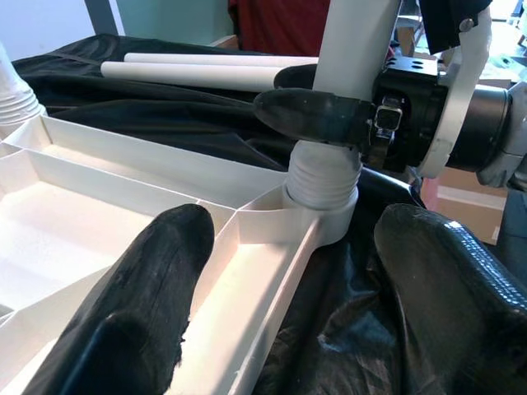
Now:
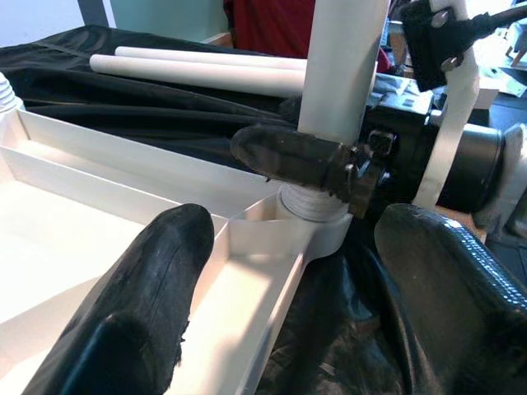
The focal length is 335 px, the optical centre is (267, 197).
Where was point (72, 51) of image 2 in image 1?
[84, 59]
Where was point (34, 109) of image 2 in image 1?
[56, 115]
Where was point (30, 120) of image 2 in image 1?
[52, 125]
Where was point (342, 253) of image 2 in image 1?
[347, 239]
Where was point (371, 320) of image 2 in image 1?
[372, 299]
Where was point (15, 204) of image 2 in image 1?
[40, 202]
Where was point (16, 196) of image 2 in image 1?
[41, 194]
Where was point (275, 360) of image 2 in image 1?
[281, 339]
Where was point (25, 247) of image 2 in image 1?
[51, 239]
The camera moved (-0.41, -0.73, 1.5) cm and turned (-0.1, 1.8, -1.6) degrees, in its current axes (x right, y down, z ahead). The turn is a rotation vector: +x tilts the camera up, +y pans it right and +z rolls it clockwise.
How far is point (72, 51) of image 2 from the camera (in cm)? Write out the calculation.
Same point in image 1: (84, 59)
Lens distortion: small
With the camera's turn undone = (84, 59) rotated by (0.1, -1.8, 1.6) degrees = (74, 51)
Parallax in x = 74 - 72 = 2 px, too small to triangulate
Depth ≈ 52.9 cm
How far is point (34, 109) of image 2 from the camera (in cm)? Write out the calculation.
Same point in image 1: (56, 115)
Lens distortion: small
With the camera's turn undone = (56, 115) rotated by (0.1, -1.8, 1.6) degrees = (43, 107)
Parallax in x = 43 - 34 = 9 px, too small to triangulate
Depth ≈ 33.5 cm
